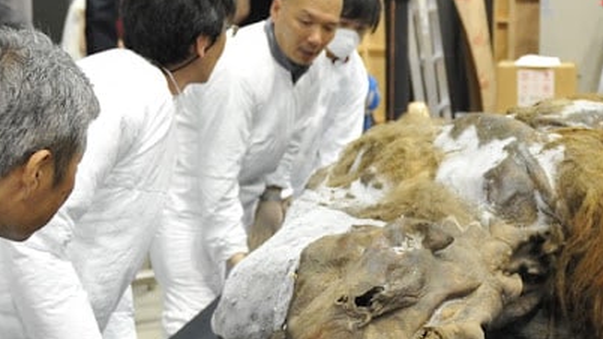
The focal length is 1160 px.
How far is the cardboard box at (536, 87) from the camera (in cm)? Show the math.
Opposite edges: (496, 89), (577, 71)
Actual span ≈ 38.3 cm
Apparent span = √((577 - 496)² + (89 - 71)²) = 83 px
Distance = focal length × actual span / apparent span = 1160 × 38.3 / 83 = 535.3 cm
